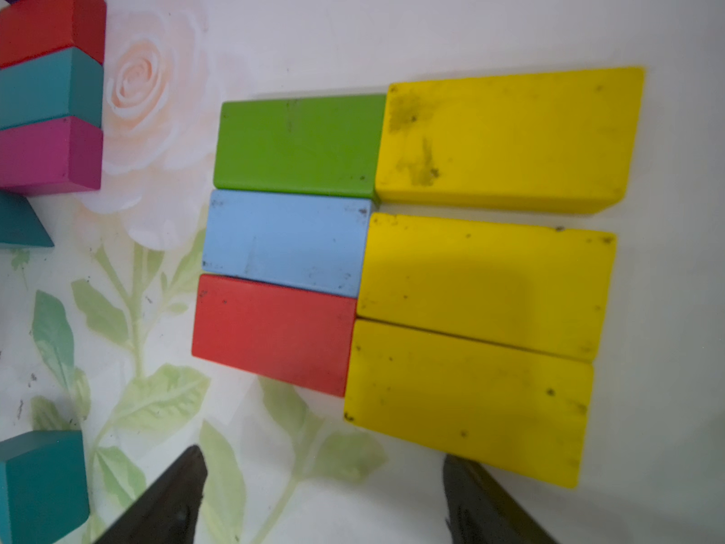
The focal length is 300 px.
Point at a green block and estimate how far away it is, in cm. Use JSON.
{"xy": [299, 144], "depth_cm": 10.3}
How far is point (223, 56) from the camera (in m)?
0.13
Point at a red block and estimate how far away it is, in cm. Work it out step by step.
Position in the image: (274, 331)
Opposite edges: (265, 375), (280, 286)
Size in the image = sqrt((280 - 265)**2 + (375 - 286)**2) = 90 px
True size ~ 2.9 cm
Depth = focal length * true size / size in the image = 300 * 2.9 / 90 = 9.7 cm
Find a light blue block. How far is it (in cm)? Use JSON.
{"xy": [292, 240], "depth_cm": 10.3}
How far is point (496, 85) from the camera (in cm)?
8.3
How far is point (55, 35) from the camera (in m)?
0.15
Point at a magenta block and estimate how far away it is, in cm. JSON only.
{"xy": [48, 155], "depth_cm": 14.9}
